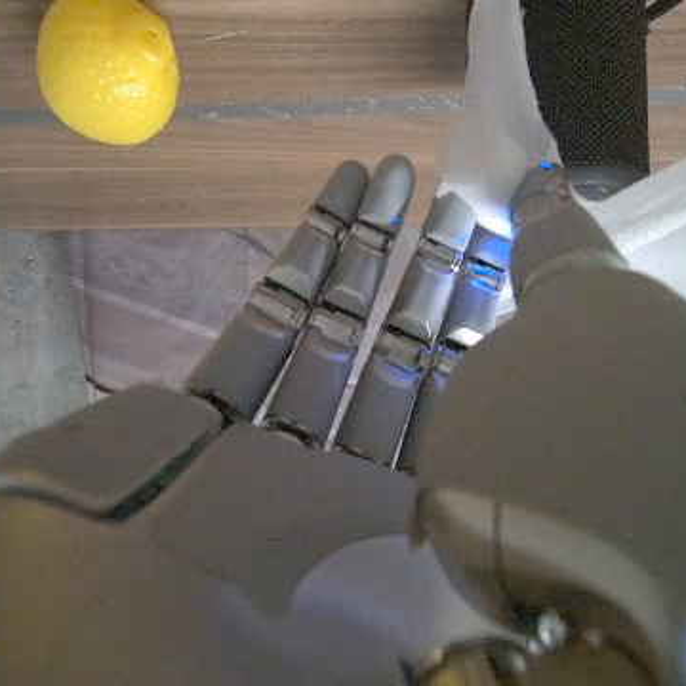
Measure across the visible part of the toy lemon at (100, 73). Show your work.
Actual span ≈ 6.3 cm
Edge pixels: (37, 73), (178, 73)
Span in the image = 178 - 37 = 141 px
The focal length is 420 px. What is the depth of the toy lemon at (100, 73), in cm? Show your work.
Distance from the camera = focal length * actual span / span in the image = 420 * 6.3 / 141 = 18.8 cm
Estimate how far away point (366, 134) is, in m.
0.326
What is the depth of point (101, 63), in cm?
18.5
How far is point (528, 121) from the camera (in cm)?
11.8
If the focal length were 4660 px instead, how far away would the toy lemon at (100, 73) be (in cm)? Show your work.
Distance from the camera = focal length * actual span / span in the image = 4660 * 6.3 / 141 = 208.2 cm
